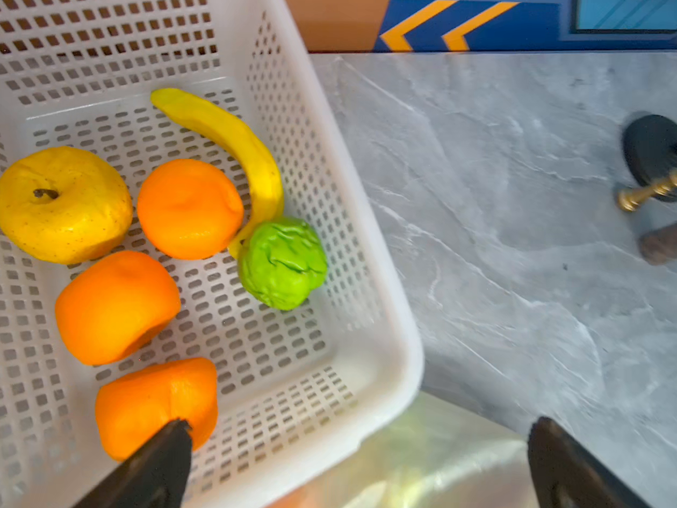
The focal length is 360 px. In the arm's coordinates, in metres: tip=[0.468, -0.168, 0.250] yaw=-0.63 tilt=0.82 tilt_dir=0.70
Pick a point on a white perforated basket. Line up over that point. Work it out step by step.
White perforated basket: at (17, 55)
Going straight down, the gripper lands at: (298, 387)
Error right in the image: about -0.224 m
Error up in the image: about 0.224 m
Image right, in the arm's axes = (cos(yaw), sin(yaw)) = (cos(-0.63), sin(-0.63)) = (0.808, -0.589)
Image up, in the arm's axes = (-sin(yaw), cos(yaw)) = (0.589, 0.808)
Move = error right * image right + error up * image up = -0.224 * (0.808, -0.589) + 0.224 * (0.589, 0.808) = (-0.049, 0.313) m
Goal = tip + move = (0.468, -0.168) + (-0.049, 0.313) = (0.419, 0.145) m
Distance to move = sqrt((-0.049)^2 + 0.313^2) = 0.317 m
Lined up to begin with (within 0.02 m)? 0.317 >= 0.02, so no
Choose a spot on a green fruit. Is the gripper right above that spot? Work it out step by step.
Green fruit: at (282, 263)
Going straight down, the gripper lands at: (298, 387)
Error right in the image: about -0.019 m
Error up in the image: about 0.082 m
Image right, in the arm's axes = (cos(yaw), sin(yaw)) = (cos(-0.63), sin(-0.63)) = (0.808, -0.589)
Image up, in the arm's axes = (-sin(yaw), cos(yaw)) = (0.589, 0.808)
Move = error right * image right + error up * image up = -0.019 * (0.808, -0.589) + 0.082 * (0.589, 0.808) = (0.033, 0.077) m
Goal = tip + move = (0.468, -0.168) + (0.033, 0.077) = (0.501, -0.091) m
Distance to move = sqrt(0.033^2 + 0.077^2) = 0.084 m
Lined up (within 0.02 m)? 0.084 >= 0.02, so no
